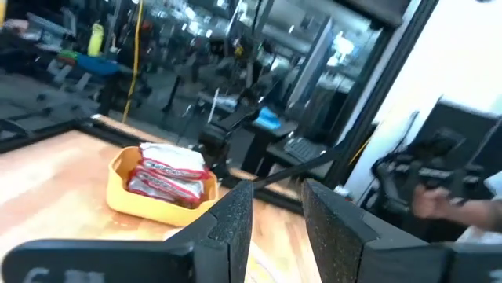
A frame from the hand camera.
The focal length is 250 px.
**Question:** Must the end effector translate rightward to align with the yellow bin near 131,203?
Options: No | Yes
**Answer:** No

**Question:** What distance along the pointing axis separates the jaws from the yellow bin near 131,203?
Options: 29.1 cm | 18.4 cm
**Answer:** 29.1 cm

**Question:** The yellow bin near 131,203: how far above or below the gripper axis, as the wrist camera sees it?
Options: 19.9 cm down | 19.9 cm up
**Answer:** 19.9 cm down

